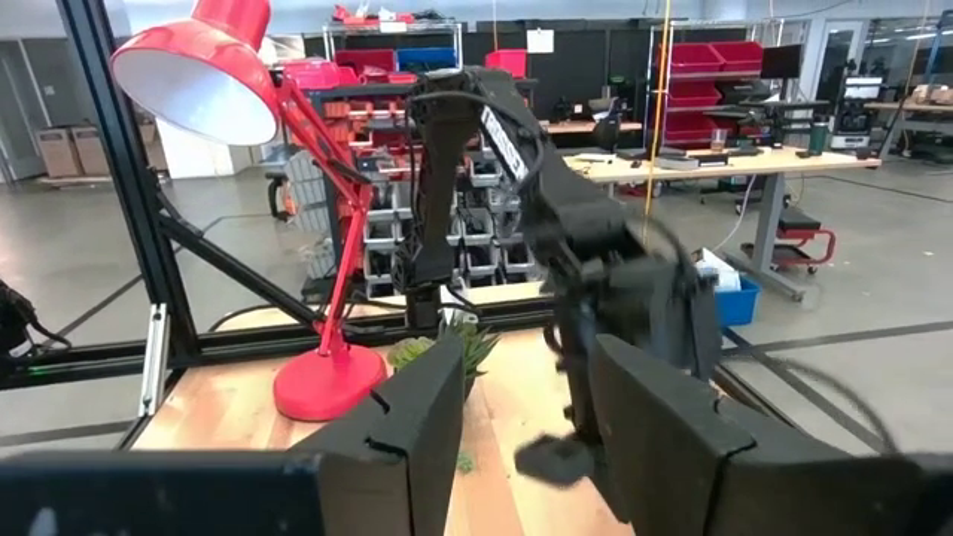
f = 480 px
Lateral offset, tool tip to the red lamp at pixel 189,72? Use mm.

Probably 237 mm left.

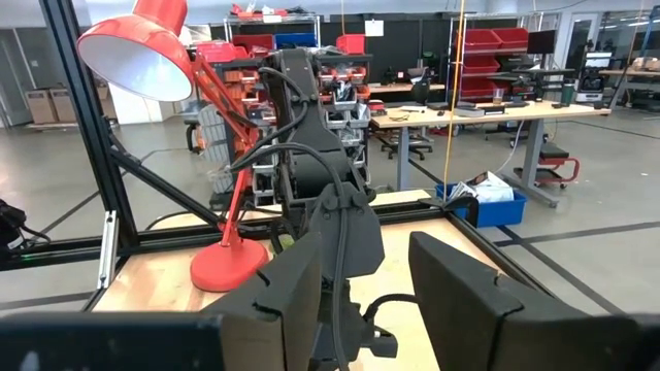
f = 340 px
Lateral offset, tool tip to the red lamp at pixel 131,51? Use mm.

Probably 239 mm left.

